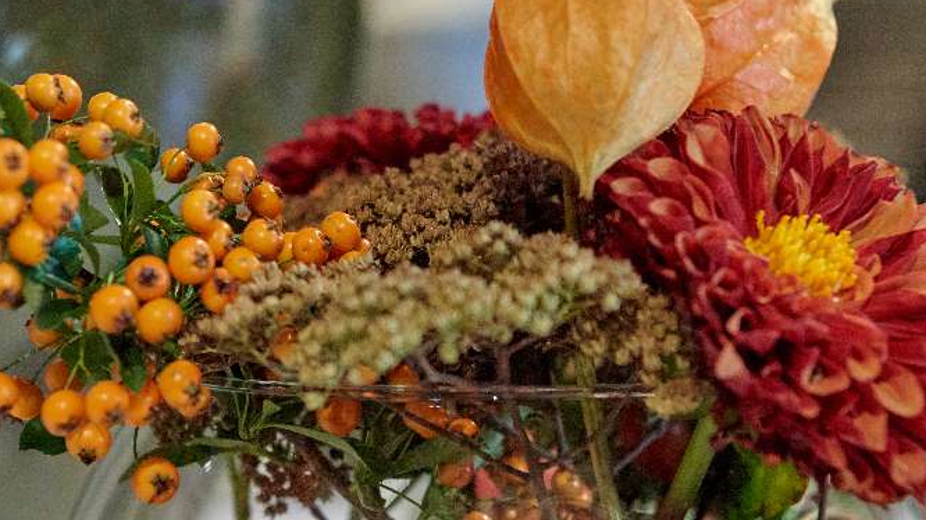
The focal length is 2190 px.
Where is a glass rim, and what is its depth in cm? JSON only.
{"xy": [435, 390], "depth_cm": 41.4}
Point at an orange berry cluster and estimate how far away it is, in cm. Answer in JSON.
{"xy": [0, 232], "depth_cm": 39.0}
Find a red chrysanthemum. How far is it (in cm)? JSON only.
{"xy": [814, 296], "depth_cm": 40.4}
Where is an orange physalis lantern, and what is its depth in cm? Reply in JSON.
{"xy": [587, 47], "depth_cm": 41.3}
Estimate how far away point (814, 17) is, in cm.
45.1
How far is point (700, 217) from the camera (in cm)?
40.3
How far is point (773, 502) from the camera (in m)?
0.451
